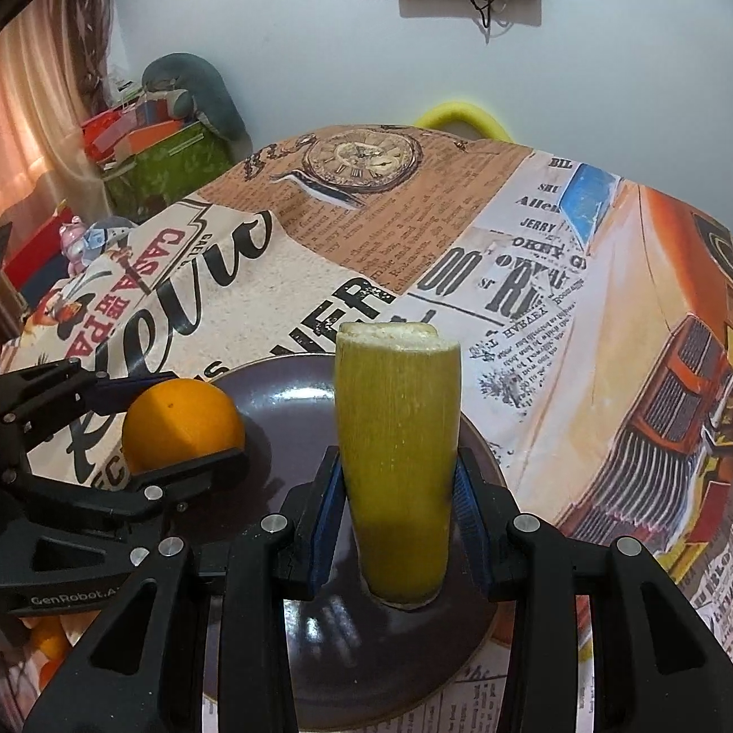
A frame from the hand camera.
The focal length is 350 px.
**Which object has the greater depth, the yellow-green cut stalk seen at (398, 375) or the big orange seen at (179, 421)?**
The big orange, by depth.

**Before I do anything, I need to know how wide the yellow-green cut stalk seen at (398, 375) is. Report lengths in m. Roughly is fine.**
About 0.04 metres.

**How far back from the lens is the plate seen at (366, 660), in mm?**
Estimated at 109 millimetres.

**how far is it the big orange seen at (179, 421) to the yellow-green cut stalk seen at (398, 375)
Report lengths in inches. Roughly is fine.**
~4 inches

